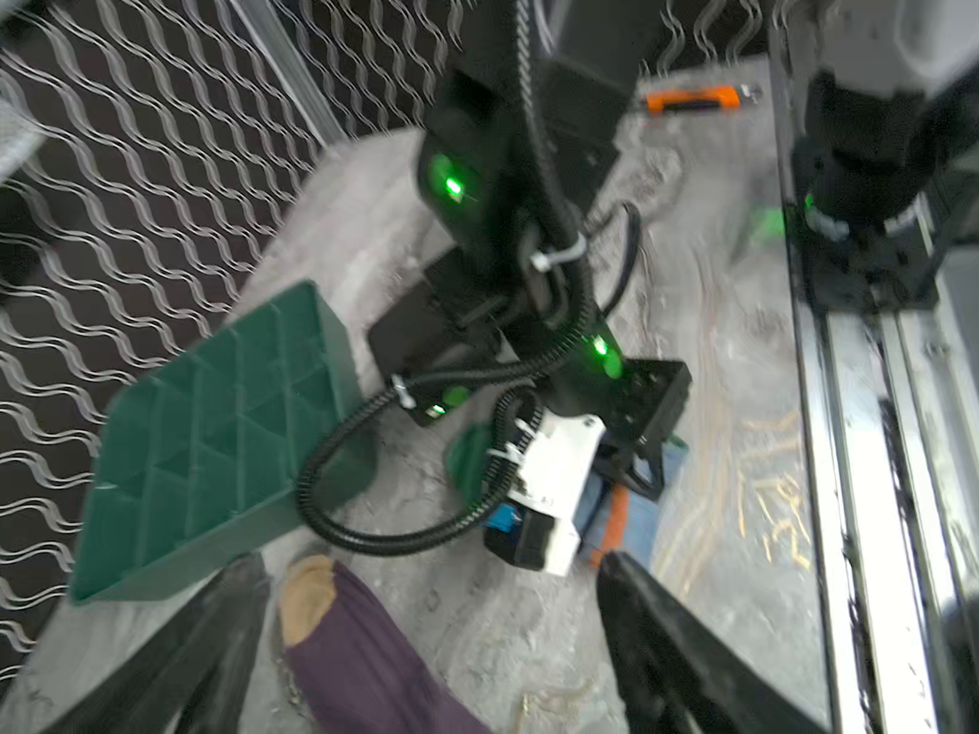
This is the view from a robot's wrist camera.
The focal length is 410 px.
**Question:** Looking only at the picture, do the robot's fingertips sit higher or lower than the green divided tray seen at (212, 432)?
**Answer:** In the picture, the robot's fingertips appear lower than the green divided tray seen at (212, 432).

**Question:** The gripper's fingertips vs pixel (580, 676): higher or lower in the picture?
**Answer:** The gripper's fingertips are higher in the picture.

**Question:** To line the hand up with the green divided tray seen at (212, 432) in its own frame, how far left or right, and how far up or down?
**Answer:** It's 23.8 centimetres to the left and 19.3 centimetres down.

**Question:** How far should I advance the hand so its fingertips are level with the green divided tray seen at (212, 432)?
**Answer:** 30.6 centimetres along the approach axis.

